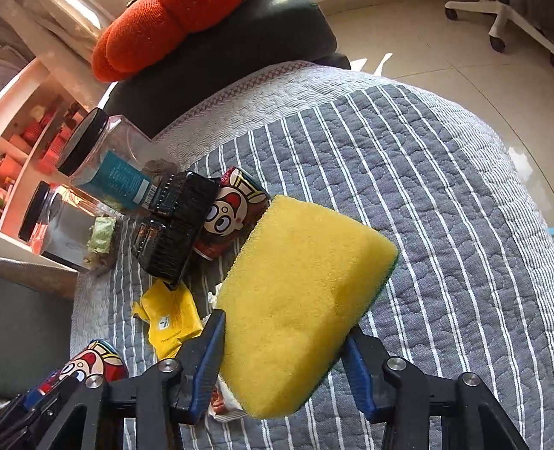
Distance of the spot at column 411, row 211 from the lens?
approx. 207 millimetres
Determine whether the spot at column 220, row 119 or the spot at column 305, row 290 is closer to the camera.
the spot at column 305, row 290
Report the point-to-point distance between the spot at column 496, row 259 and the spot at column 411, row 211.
approx. 88 millimetres
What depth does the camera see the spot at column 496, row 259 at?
approx. 158 millimetres
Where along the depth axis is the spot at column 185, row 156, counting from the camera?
approx. 367 millimetres
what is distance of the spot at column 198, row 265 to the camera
approx. 278 millimetres
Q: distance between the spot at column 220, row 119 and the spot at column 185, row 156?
approx. 76 millimetres
